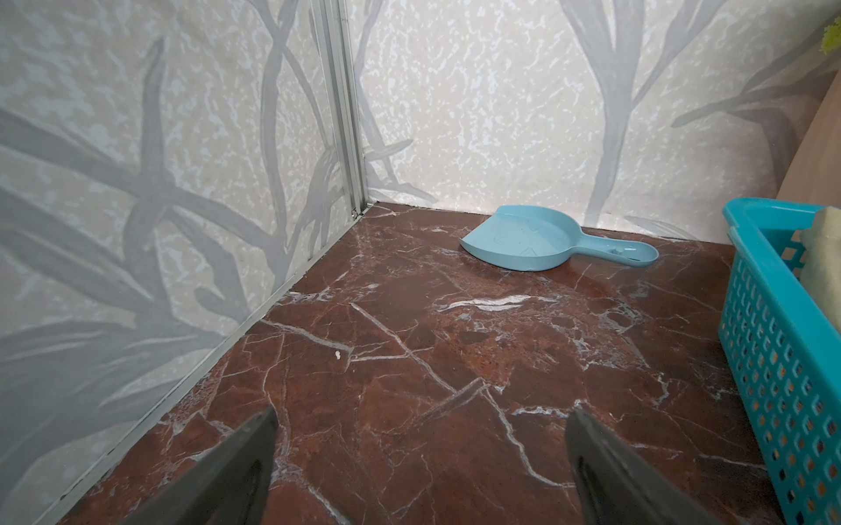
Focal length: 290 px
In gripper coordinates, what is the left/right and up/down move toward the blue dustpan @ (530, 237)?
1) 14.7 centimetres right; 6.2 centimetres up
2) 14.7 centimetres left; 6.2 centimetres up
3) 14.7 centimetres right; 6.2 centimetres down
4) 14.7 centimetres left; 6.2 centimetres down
3
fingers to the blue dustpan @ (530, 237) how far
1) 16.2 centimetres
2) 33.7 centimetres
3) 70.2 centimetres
2
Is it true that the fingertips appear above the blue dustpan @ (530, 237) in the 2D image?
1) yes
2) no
2
